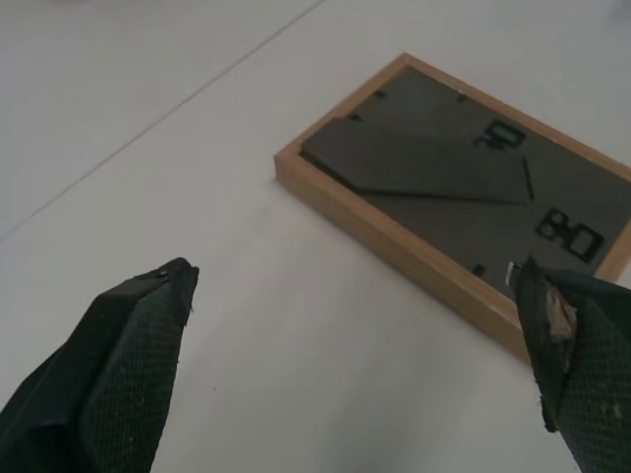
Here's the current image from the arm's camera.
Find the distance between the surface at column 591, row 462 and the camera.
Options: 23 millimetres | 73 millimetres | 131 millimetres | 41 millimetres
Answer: 73 millimetres
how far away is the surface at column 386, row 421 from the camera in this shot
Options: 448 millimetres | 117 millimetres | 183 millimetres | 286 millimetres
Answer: 183 millimetres
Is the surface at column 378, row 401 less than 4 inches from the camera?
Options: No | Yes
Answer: No
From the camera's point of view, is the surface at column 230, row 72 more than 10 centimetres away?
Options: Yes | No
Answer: Yes
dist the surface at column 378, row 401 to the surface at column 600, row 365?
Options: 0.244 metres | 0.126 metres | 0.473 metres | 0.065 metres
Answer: 0.126 metres
